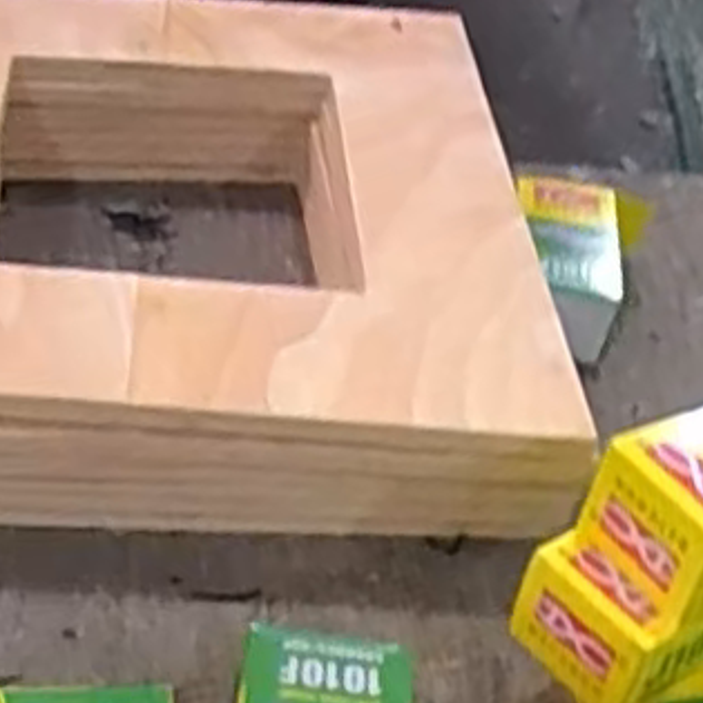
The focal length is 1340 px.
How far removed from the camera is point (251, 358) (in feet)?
2.108

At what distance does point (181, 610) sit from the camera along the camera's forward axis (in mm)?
638

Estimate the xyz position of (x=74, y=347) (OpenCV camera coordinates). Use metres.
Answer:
(-0.131, -0.002, 0.624)

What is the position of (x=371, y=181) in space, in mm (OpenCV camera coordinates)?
(11, -99, 801)

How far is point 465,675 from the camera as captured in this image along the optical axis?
62.8 cm

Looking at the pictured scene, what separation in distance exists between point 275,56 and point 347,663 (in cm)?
44.8

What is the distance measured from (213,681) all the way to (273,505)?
99 millimetres

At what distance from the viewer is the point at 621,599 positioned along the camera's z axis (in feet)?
1.821

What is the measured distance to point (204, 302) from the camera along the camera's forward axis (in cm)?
67.7

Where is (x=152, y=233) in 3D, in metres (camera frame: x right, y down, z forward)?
(-0.131, -0.077, 0.878)

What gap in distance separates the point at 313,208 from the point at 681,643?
44.1cm

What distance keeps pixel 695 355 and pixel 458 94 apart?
227mm

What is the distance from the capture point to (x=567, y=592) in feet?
1.811

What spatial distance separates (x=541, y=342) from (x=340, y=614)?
0.571 ft

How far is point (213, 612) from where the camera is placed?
63.9cm

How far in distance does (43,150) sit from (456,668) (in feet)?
1.525

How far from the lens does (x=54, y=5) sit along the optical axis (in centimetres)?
89.9

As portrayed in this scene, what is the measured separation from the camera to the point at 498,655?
2.108 ft
